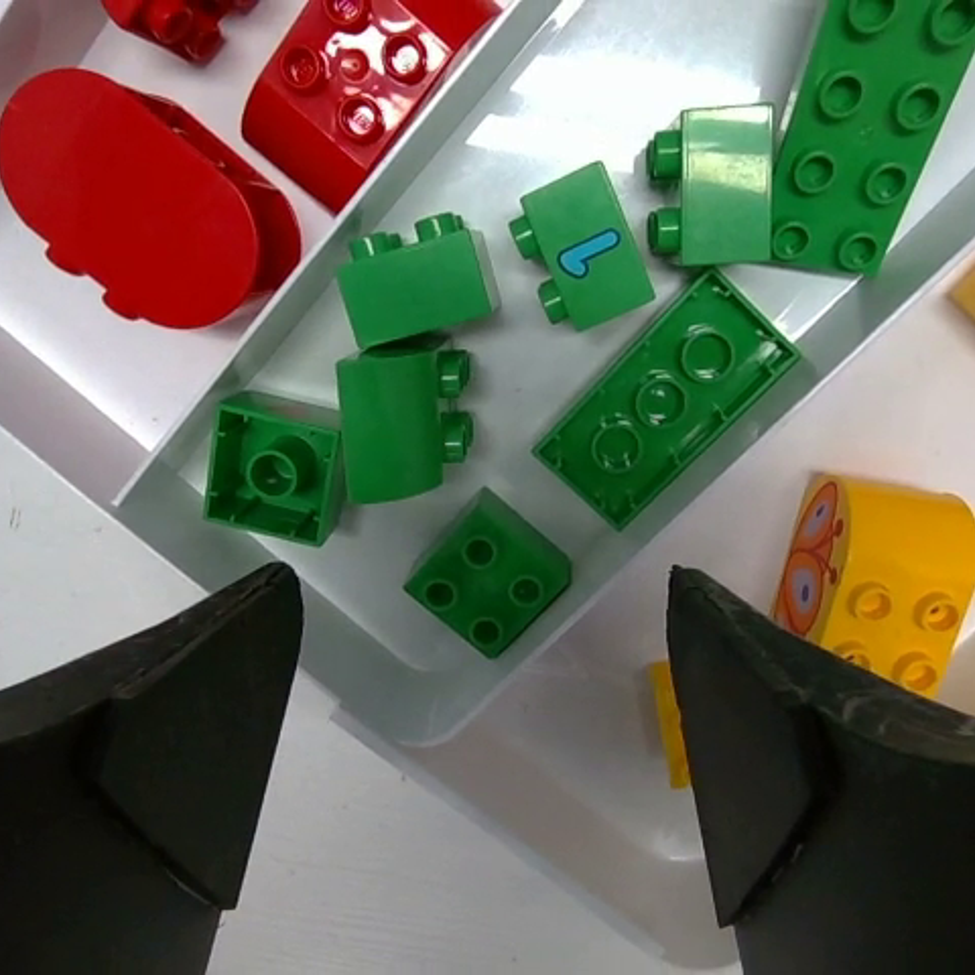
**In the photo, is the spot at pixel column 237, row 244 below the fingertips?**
No.

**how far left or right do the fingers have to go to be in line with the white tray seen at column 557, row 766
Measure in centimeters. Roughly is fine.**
For the fingers to line up with the white tray seen at column 557, row 766, the hand should shift 2 centimeters right.

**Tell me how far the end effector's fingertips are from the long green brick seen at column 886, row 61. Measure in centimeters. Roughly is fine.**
The Euclidean distance from the gripper fingertips to the long green brick seen at column 886, row 61 is 13 centimeters.

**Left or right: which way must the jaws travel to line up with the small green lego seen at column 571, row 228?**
Aligning the TCP with the small green lego seen at column 571, row 228 requires a shift to the right.

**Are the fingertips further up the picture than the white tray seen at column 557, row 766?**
Yes.

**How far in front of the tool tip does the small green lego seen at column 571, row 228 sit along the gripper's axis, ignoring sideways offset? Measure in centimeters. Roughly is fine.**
Along the gripper's pointing direction, the small green lego seen at column 571, row 228 lies ahead of the fingertips by 7 centimeters.

